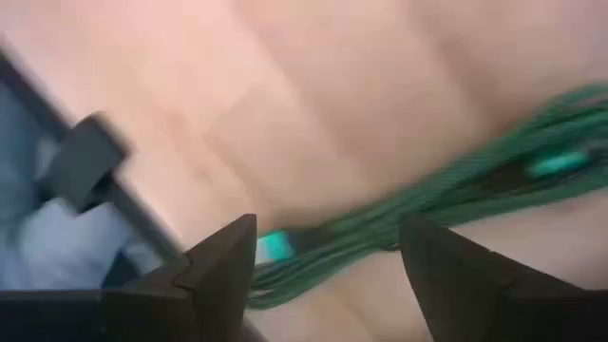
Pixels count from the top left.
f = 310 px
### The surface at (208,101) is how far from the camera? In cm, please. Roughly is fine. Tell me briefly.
It's about 13 centimeters away.

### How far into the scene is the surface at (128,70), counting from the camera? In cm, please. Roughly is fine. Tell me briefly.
Somewhere near 14 centimeters.

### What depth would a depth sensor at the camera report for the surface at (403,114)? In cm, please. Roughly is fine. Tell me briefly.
12 centimeters or so.

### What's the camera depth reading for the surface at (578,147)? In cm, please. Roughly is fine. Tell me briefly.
It's roughly 10 centimeters from the lens.

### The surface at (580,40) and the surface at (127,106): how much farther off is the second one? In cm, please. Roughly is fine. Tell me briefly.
Just about 5 centimeters.

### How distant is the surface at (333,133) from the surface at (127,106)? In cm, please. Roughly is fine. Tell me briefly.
Looks like 10 centimeters.

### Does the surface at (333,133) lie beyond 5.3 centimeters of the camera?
Yes.

